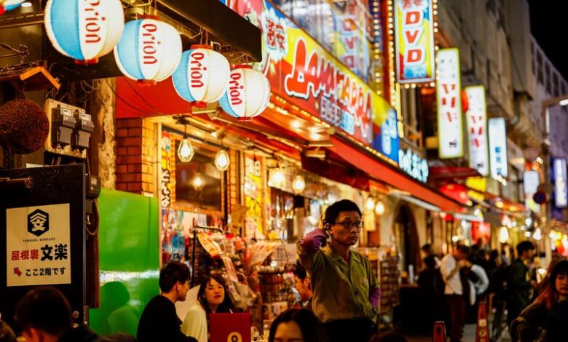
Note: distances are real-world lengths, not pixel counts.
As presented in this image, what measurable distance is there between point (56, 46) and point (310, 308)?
3.27 metres

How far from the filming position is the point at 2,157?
756 cm

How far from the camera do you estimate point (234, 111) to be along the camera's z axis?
9.47 meters

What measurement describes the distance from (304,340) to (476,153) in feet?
94.5

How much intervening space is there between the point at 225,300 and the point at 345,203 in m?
3.35

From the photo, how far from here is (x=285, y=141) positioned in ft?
39.9

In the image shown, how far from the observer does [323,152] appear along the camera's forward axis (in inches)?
508

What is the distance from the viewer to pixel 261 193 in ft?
47.1

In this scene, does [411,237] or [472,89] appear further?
[472,89]

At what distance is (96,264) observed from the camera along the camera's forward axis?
7832 millimetres

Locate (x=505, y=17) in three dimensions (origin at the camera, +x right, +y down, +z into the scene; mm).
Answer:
(13636, -9471, 48938)

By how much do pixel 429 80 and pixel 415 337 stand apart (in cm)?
657

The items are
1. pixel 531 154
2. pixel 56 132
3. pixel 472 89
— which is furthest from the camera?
pixel 531 154

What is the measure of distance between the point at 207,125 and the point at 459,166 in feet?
74.4

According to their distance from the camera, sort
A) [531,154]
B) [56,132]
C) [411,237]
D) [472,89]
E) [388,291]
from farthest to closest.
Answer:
[531,154], [472,89], [411,237], [388,291], [56,132]

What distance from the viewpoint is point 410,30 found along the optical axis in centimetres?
2103

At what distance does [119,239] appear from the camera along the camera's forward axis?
873 centimetres

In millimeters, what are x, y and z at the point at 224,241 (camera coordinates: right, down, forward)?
(-848, 1015, 11375)

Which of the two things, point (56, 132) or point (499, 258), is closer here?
point (56, 132)

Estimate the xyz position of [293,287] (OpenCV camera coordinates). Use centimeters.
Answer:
(16, 185, 1269)

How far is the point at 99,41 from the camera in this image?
20.2ft

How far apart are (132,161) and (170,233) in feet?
3.87

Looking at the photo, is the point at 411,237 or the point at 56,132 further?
the point at 411,237
